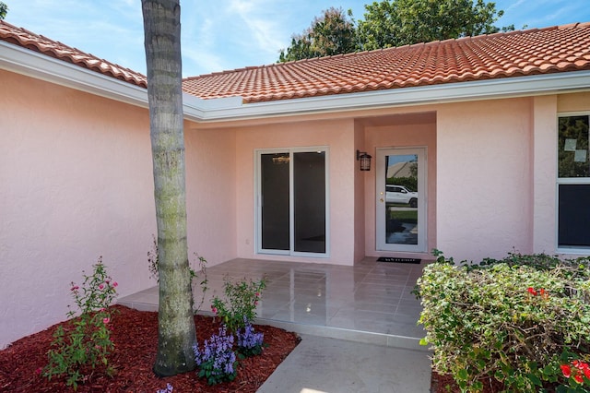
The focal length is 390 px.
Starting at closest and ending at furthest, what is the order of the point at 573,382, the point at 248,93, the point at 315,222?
the point at 573,382 → the point at 248,93 → the point at 315,222

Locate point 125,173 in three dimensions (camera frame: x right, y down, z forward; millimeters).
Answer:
(-2990, -399, 6820)

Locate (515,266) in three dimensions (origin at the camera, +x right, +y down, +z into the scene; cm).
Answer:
(241, 76, 421)

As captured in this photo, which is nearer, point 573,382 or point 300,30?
point 573,382

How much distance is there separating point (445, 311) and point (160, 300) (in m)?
2.64

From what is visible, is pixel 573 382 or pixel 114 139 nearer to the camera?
pixel 573 382

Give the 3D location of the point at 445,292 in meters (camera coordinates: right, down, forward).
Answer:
(1.34, 0.86, 3.44)

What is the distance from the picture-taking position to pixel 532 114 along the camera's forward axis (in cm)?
590

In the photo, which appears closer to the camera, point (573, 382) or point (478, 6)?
point (573, 382)

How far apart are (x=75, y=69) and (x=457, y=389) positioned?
19.0 feet

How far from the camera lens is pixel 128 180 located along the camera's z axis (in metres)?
6.88

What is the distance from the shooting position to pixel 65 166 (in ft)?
18.7

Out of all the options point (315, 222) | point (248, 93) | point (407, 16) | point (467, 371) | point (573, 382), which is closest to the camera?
point (573, 382)

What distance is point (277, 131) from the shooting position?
386 inches

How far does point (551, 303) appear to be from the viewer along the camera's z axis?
3.10 meters

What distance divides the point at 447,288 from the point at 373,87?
12.4 ft

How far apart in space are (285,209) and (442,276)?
6.33 m

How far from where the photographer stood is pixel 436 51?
1083 cm

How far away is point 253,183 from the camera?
10125mm

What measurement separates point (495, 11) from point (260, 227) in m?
21.6

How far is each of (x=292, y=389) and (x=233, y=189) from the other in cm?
687

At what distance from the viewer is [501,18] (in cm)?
2298

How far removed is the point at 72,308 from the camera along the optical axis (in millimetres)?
5766
